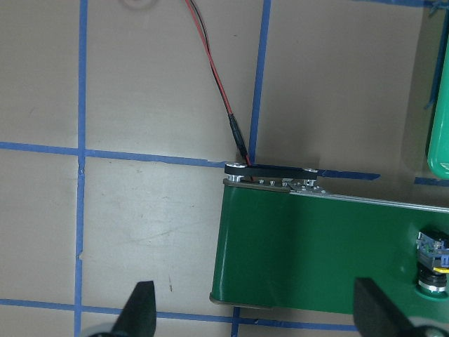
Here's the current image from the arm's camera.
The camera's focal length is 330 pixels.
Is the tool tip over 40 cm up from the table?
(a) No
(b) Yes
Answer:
(a)
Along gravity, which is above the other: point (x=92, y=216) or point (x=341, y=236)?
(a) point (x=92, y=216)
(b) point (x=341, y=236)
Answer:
(b)
